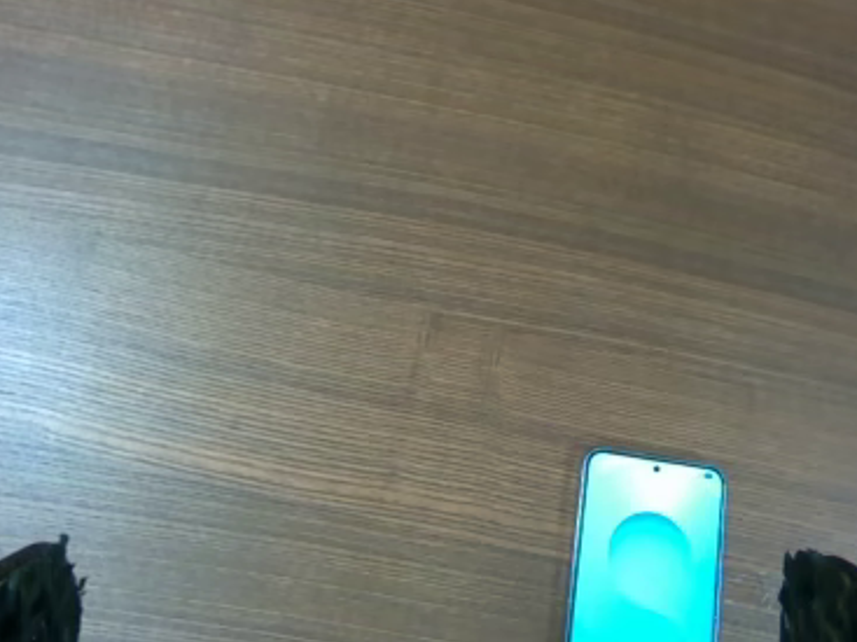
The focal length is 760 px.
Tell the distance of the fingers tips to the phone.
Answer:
11.2 inches
